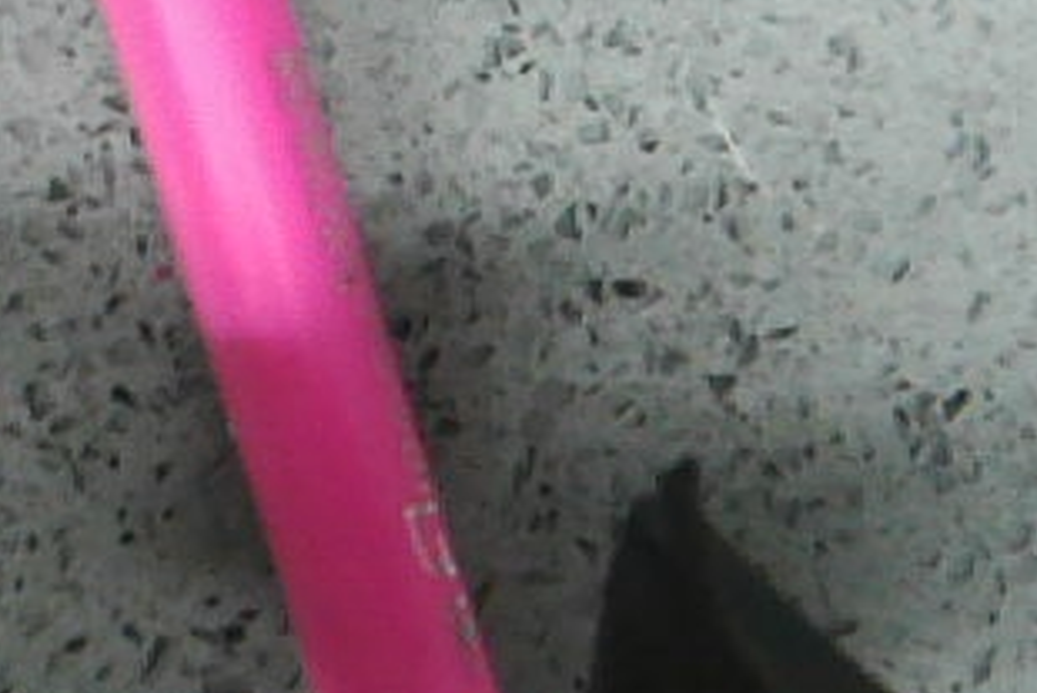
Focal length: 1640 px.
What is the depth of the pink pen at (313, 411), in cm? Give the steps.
True size ≈ 1.5 cm
Endpoints: (234, 437), (403, 384)
Size in pixels = sqrt((403 - 234)^2 + (437 - 384)^2) = 177 px
Distance = focal length * true size / size in pixels = 1640 * 1.5 / 177 = 13.9 cm
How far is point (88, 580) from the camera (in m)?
0.146
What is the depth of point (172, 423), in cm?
14.7
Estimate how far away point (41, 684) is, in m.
0.145
